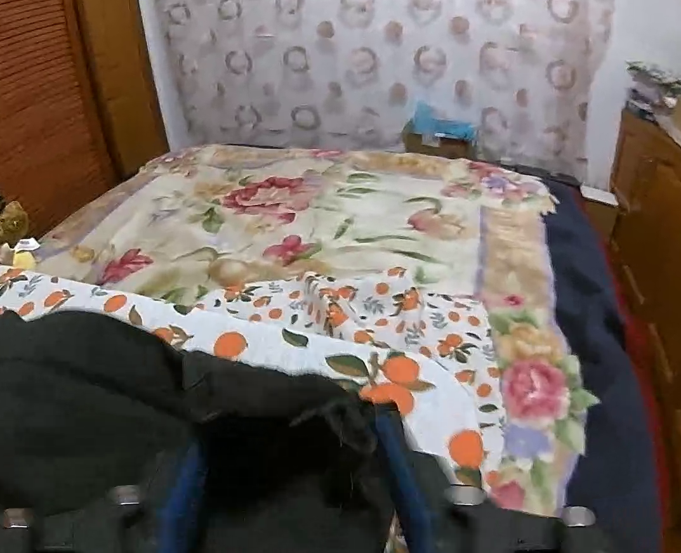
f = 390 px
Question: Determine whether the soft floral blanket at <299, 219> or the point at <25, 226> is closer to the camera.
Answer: That's the point at <25, 226>.

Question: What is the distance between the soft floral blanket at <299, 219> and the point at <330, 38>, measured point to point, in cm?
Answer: 128.6 cm

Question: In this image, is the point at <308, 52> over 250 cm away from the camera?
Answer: nope

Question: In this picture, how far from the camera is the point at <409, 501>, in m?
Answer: I'd say 0.074 m.

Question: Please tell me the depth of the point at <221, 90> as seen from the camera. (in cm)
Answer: Looks like 201.1 cm.

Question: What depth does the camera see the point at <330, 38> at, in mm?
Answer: It's 1692 mm away.

